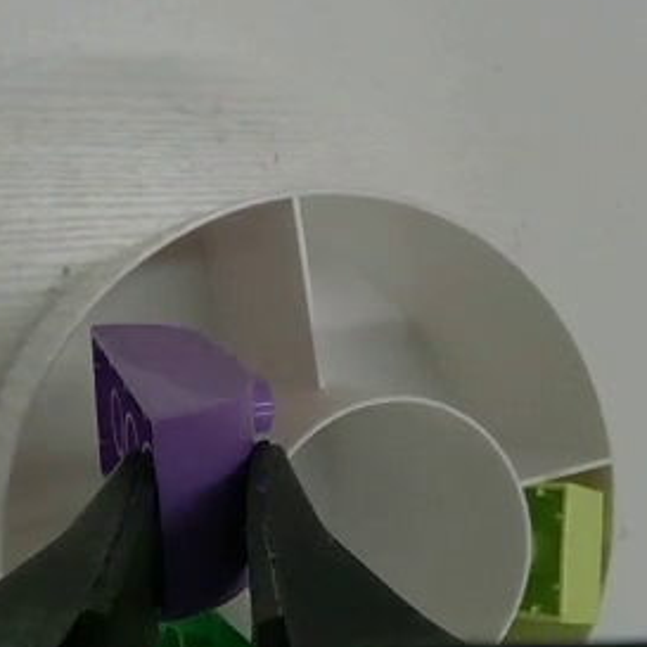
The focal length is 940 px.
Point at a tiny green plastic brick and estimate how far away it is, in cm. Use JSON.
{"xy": [565, 508], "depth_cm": 21.5}
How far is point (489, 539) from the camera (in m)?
0.198
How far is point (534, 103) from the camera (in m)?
0.330
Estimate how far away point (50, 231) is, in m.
0.276
